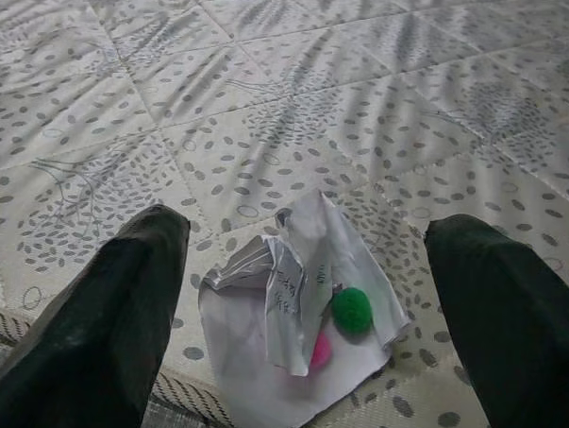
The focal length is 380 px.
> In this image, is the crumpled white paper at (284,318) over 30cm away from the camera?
No.
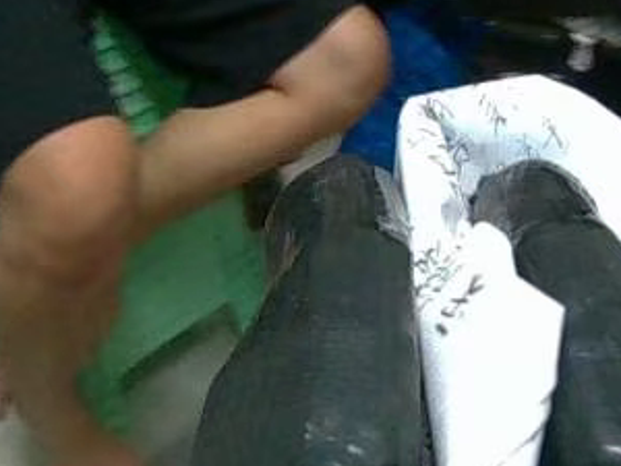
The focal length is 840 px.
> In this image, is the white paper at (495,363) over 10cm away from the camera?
No.
